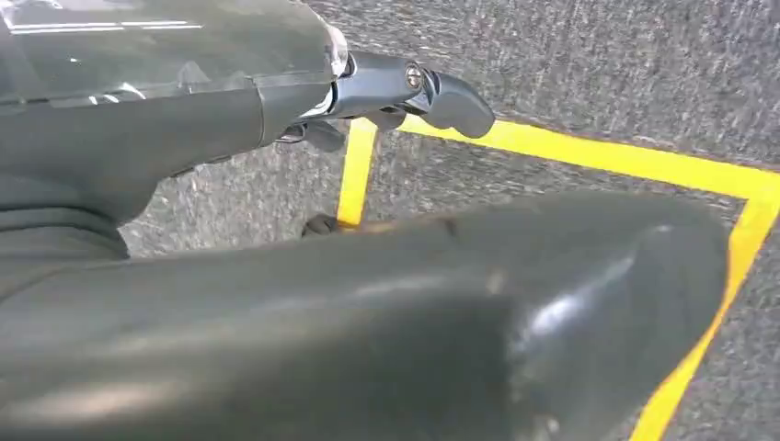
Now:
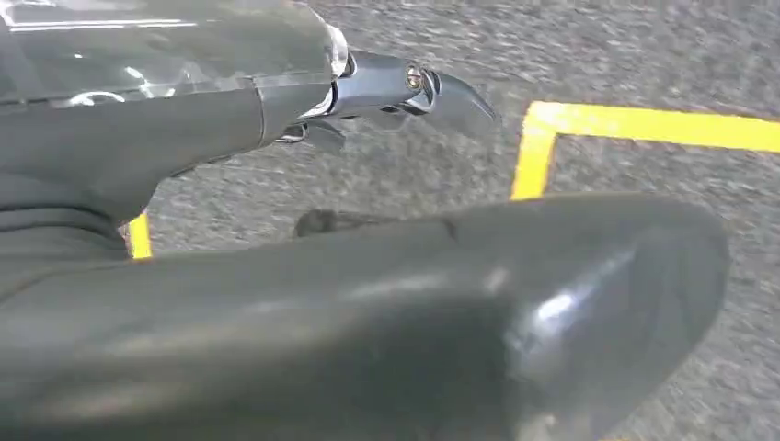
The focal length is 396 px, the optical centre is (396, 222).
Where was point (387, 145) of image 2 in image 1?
[392, 156]
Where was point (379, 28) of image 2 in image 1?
[389, 41]
